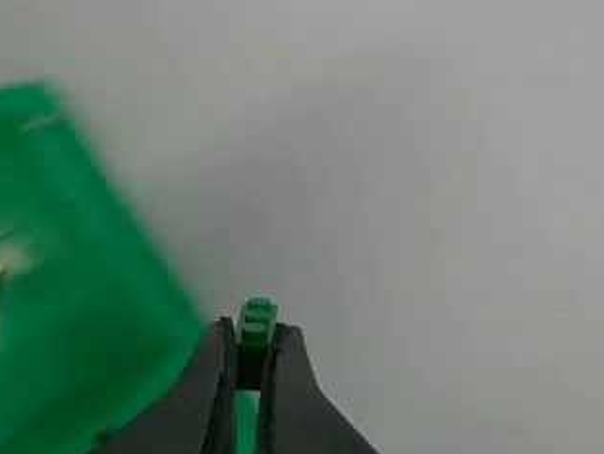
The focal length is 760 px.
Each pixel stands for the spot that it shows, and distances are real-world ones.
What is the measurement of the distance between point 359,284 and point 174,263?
88 mm

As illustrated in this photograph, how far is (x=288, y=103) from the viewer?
0.35 meters

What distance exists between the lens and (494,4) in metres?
0.40

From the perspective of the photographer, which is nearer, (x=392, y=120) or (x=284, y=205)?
(x=284, y=205)

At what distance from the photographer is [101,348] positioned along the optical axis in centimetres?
30.9

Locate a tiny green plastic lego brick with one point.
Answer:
[257, 317]

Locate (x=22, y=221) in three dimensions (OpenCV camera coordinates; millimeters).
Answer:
(-113, -2, 302)

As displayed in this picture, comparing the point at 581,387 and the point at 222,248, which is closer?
the point at 222,248

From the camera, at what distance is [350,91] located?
362 millimetres

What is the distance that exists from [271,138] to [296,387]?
248 mm

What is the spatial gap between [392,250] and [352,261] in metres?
0.02

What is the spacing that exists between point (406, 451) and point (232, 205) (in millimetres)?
143

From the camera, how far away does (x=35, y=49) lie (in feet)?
1.02

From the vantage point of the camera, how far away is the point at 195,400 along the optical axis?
0.10m

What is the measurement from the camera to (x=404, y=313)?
0.36 metres

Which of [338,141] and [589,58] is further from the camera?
[589,58]

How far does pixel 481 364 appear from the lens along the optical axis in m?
0.38

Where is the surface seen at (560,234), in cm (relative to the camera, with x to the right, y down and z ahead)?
(13.6, 0.4, 40.0)
